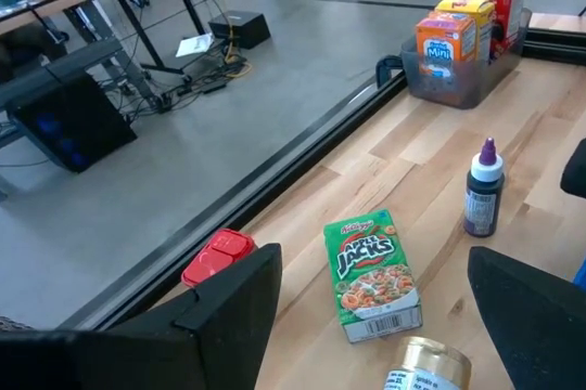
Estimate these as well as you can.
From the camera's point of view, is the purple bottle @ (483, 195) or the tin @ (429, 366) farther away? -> The purple bottle.
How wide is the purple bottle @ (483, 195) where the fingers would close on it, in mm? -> Roughly 33 millimeters.
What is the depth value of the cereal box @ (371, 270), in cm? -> Roughly 33.1 centimeters.
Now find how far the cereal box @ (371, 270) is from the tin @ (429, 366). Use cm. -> Roughly 10.4 centimeters.
